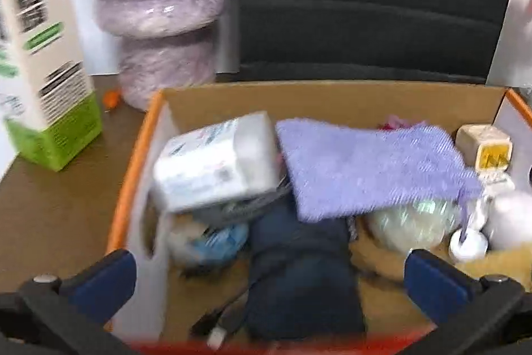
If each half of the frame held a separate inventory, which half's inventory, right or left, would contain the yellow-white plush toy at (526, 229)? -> right
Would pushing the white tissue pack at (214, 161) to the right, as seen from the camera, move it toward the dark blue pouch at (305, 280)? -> yes
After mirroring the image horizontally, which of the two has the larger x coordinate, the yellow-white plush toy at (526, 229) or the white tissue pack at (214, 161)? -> the white tissue pack
